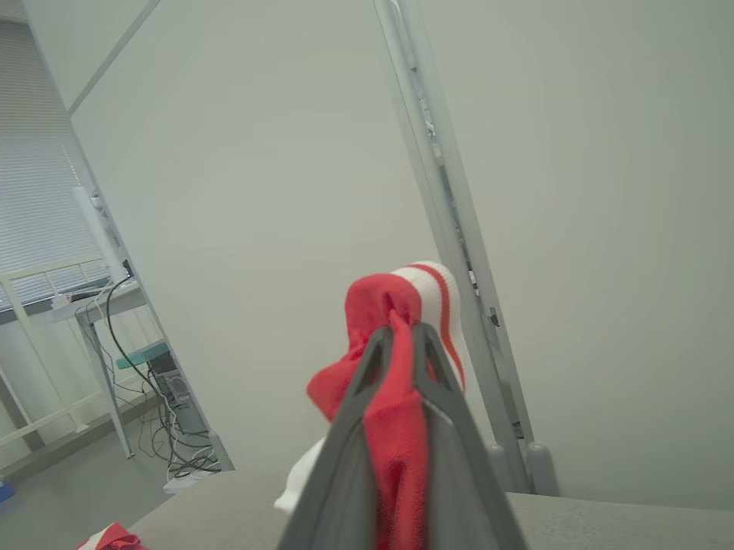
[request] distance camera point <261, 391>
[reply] 98.0 centimeters
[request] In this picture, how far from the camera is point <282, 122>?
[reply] 70.1 centimeters
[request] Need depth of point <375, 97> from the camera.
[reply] 59.1 centimeters
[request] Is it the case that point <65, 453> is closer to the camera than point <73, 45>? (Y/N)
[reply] N
